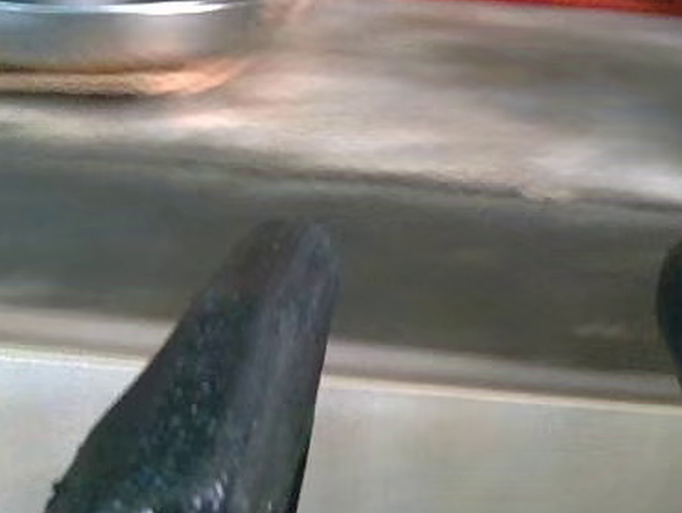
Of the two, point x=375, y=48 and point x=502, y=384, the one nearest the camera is point x=502, y=384.
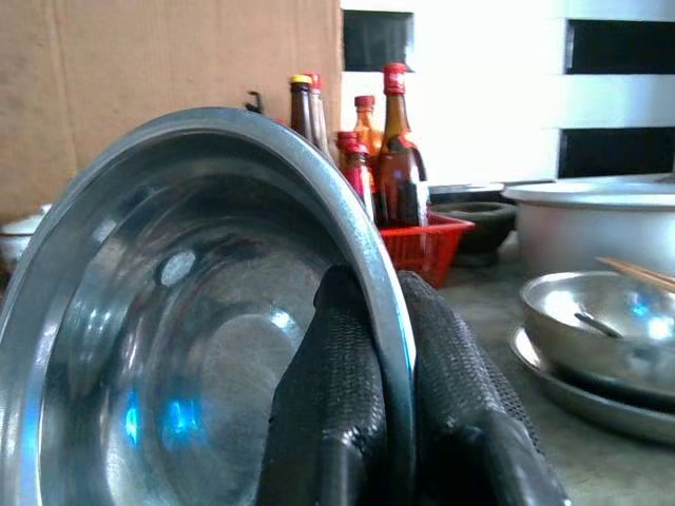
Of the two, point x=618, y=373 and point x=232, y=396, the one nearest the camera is point x=232, y=396.
